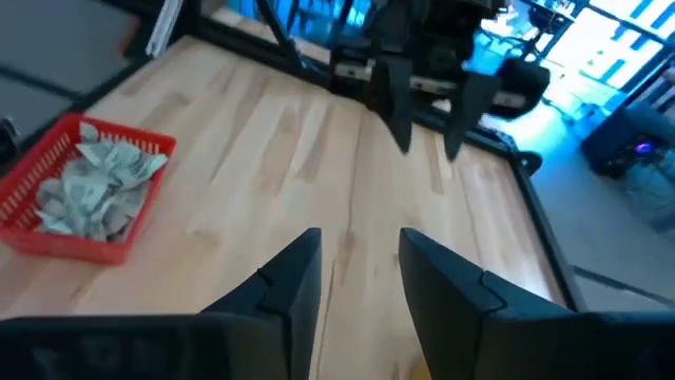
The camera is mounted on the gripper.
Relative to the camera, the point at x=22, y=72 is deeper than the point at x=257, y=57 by 62.1 cm.
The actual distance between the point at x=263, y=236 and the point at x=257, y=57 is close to 41.4 cm.
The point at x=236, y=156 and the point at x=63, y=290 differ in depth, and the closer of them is the point at x=63, y=290.
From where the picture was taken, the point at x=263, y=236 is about 40.8 cm away.
